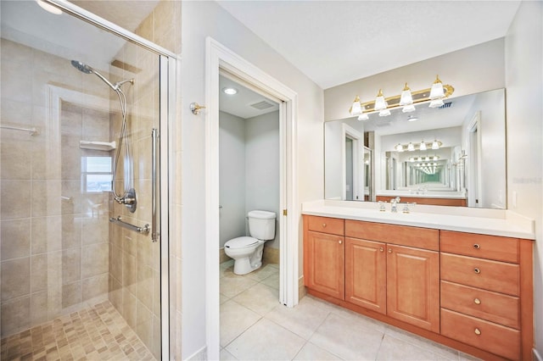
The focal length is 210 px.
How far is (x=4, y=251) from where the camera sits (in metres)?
1.46

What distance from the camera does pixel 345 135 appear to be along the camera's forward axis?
8.23ft

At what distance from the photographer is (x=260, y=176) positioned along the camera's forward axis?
10.8ft

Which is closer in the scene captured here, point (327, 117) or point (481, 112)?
point (481, 112)

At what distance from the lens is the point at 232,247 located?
2615mm

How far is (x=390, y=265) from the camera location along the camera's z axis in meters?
1.69

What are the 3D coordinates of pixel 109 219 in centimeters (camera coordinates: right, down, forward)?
(-136, 33, 178)

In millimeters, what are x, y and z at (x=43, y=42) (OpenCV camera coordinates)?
(-1573, -952, 1466)

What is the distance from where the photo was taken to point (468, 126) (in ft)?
6.23

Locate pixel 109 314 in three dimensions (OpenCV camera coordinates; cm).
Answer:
(-130, 108, 170)

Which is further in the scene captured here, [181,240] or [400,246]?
[400,246]

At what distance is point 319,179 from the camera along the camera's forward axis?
8.14ft

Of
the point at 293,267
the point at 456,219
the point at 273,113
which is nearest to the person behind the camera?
the point at 456,219

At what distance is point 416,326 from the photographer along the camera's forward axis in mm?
1603

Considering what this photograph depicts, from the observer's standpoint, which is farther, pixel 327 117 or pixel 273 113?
pixel 273 113

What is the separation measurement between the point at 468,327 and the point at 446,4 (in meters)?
2.12

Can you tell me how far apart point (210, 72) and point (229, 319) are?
1.96m

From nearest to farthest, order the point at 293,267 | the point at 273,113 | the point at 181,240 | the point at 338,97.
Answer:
the point at 181,240
the point at 293,267
the point at 338,97
the point at 273,113

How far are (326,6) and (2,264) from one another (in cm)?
279

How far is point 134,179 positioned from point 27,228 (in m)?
0.86

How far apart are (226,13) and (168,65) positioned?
1.93ft

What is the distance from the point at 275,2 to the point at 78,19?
1.13 metres

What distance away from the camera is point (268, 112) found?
3.19 meters
